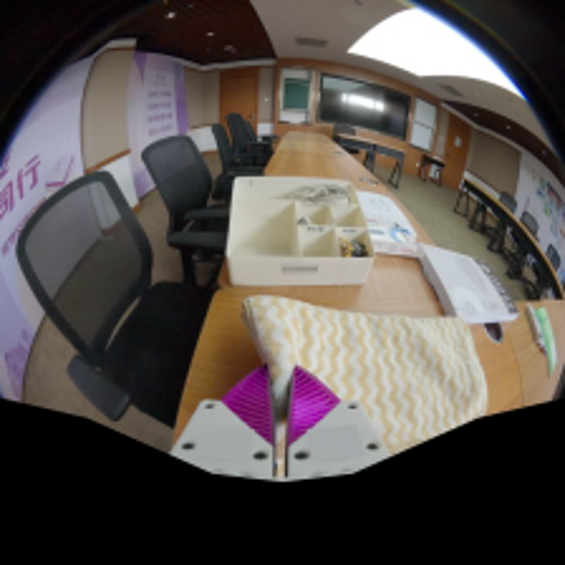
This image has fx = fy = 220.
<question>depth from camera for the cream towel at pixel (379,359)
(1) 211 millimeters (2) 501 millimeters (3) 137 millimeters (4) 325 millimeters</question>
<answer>1</answer>
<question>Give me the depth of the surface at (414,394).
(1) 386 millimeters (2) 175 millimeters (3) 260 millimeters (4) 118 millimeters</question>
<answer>2</answer>
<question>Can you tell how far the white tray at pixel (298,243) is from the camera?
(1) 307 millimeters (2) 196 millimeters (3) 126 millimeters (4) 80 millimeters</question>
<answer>1</answer>
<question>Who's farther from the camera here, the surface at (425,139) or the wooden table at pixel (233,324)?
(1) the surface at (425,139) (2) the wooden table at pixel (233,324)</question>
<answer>1</answer>
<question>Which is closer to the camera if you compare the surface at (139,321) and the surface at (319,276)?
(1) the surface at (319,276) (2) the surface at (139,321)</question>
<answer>1</answer>
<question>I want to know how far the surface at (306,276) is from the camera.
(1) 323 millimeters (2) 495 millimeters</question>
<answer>1</answer>
